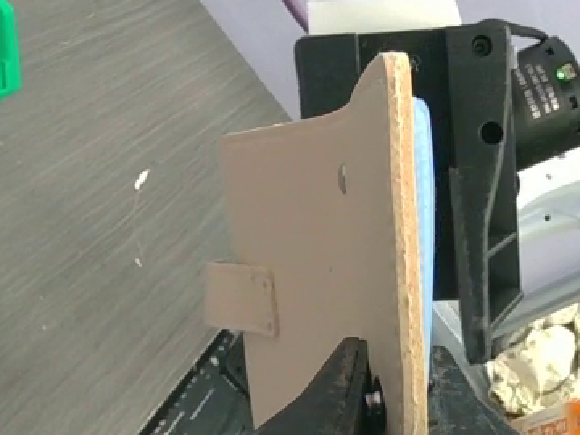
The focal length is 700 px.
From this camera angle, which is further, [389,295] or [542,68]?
[542,68]

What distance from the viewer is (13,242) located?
1.845ft

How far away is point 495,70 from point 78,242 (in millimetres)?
442

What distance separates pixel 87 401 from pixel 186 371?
0.10m

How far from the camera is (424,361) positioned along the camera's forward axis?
10.8cm

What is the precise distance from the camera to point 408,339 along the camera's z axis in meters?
0.11

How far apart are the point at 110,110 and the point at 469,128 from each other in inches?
20.51

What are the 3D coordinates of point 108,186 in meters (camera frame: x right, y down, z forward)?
(-0.157, -0.027, 0.652)

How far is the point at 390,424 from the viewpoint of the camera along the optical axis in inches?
4.34

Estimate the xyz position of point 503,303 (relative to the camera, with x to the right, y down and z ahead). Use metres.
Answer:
(0.079, 0.032, 0.248)

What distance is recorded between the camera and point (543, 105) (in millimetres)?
318

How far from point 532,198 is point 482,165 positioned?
0.22 metres

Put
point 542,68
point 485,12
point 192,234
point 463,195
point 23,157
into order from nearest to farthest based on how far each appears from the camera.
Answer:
point 463,195 → point 542,68 → point 23,157 → point 192,234 → point 485,12

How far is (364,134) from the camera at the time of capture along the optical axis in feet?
0.41

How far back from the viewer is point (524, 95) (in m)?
0.32

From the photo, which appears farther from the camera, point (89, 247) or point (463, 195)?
point (89, 247)

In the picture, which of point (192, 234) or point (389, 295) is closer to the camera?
point (389, 295)

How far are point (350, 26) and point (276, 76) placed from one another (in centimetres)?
65.7

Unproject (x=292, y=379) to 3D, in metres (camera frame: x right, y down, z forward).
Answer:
(0.001, 0.040, 0.174)

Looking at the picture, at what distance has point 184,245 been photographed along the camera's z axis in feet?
2.24

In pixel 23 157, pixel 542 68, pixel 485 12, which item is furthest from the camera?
pixel 485 12

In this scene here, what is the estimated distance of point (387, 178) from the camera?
11.4 cm

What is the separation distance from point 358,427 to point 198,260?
589mm
